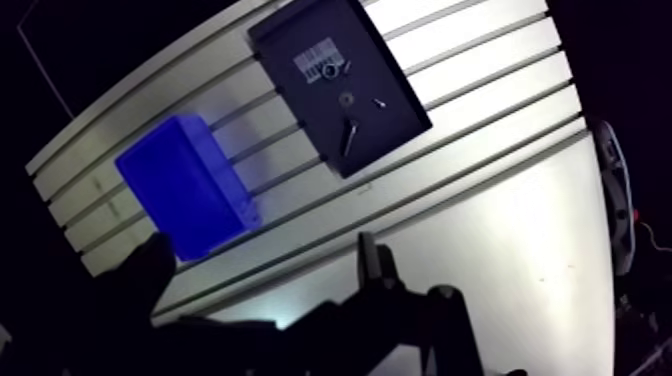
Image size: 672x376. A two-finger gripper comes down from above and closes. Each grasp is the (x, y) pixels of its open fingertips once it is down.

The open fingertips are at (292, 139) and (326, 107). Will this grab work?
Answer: Yes

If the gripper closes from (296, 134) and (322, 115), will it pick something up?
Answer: Yes

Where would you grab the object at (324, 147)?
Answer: [[299, 132], [320, 118]]

